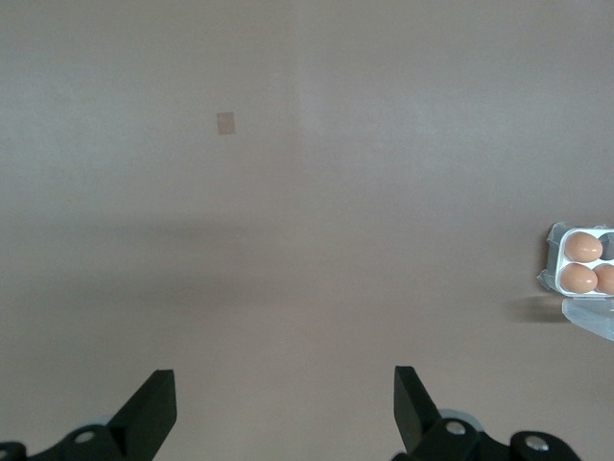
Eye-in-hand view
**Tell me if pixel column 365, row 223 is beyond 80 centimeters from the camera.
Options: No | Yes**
No

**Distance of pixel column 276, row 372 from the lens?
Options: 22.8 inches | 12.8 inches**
22.8 inches

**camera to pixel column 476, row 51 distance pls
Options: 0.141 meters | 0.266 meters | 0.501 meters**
0.501 meters

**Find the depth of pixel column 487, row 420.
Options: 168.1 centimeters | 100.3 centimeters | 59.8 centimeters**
59.8 centimeters

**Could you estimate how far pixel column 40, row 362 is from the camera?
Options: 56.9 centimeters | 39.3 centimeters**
56.9 centimeters

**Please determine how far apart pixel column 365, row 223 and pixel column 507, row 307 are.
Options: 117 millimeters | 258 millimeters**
258 millimeters

